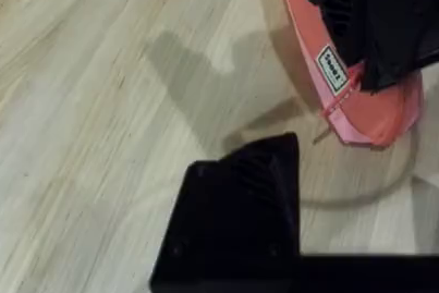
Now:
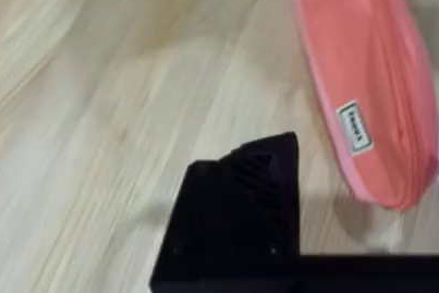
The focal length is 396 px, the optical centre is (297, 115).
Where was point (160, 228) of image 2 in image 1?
[150, 163]
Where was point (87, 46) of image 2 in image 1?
[95, 8]
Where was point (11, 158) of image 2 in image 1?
[21, 102]
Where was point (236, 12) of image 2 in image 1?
out of view
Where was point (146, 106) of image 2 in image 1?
[143, 58]
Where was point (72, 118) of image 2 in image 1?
[77, 68]
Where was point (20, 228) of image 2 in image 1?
[24, 161]
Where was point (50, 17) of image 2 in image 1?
out of view
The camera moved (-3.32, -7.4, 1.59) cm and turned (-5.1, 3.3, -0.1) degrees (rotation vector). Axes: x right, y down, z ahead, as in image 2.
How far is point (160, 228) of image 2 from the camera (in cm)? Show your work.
Match in image 1: (150, 163)
Lens distortion: small
With the camera's turn undone = (150, 163) rotated by (5.1, -3.3, 0.1) degrees = (125, 128)
Parallax in y = 128 - 228 = -100 px
Pixels from centre = 128 - 115 = 13 px
Depth = (focal length · move down - pixels from centre · move ahead) / parallax = (396 · (-7.4) - 13 · 1.59) / (-100) = (-2930.4 - 20.67) / (-100) = -2951.07 / (-100) = 29.5 cm
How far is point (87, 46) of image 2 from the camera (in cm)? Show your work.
Match in image 1: (95, 8)
Lens distortion: small
With the camera's turn undone = (95, 8) rotated by (5.1, -3.3, 0.1) degrees = (59, -35)
Parallax in y = -35 - 46 = -81 px
Pixels from centre = -35 - 115 = -150 px
Depth = (focal length · move down - pixels from centre · move ahead) / parallax = (396 · (-7.4) - (-150) · 1.59) / (-81) = (-2930.4 - (-238.5)) / (-81) = -2691.9 / (-81) = 33.2 cm
